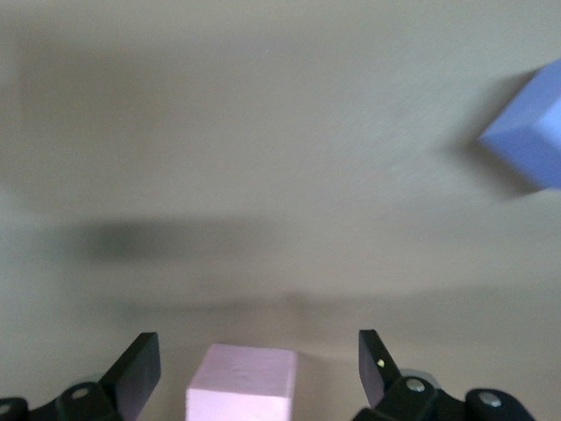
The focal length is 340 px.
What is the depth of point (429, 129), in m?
0.239
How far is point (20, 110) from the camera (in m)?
0.255
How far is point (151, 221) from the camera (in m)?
0.256
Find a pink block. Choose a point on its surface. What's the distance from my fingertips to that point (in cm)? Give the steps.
Where the fingertips would meet: at (260, 335), depth ≈ 16.4 cm
Pink block: at (243, 382), depth ≈ 21.1 cm
Forward = object depth - fingertip depth = 21.1 - 16.4 = 4.7 cm
Right of the fingertips ≈ -1.4 cm
Down from the fingertips ≈ 4.7 cm
Total distance = √(forward² + right² + down²) = √(4.7² + (-1.4)² + 4.7²) = 6.8 cm
